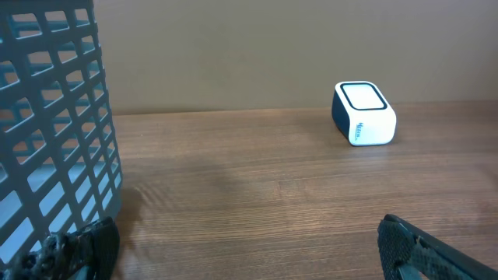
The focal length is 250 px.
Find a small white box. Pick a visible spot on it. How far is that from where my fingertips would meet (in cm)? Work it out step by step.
Where the fingertips would meet: at (248, 230), depth ≈ 9.5 cm
Small white box: at (363, 116), depth ≈ 45.0 cm
Ahead = object depth − fingertip depth = 45.0 − 9.5 = 35.5 cm
Right of the fingertips ≈ 20.2 cm
Down from the fingertips ≈ -7.7 cm
Straight-line distance = √(ahead² + right² + down²) = √(35.5² + 20.2² + (-7.7)²) = 41.6 cm
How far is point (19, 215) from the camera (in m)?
0.15
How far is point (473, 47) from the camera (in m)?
0.59
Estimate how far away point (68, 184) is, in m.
0.21
